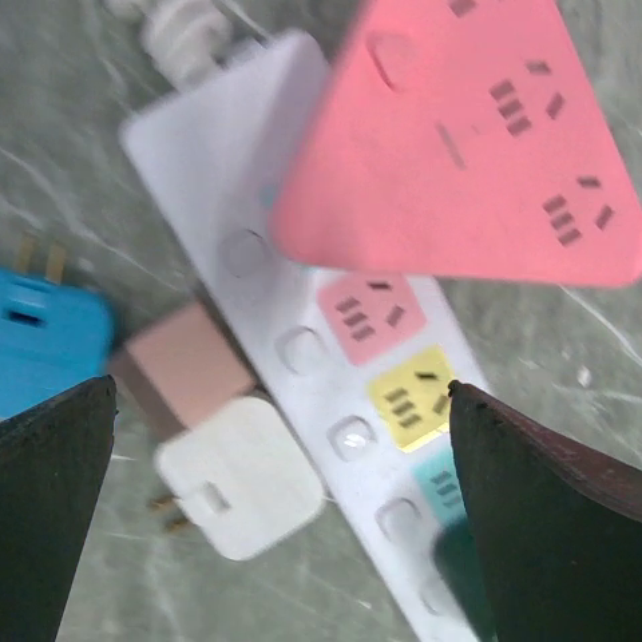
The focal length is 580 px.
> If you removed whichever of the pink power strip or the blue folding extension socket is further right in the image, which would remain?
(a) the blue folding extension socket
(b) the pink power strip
(a)
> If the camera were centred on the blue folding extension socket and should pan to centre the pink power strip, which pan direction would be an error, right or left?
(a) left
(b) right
(a)
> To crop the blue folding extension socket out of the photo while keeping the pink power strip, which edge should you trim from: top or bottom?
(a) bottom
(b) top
(a)
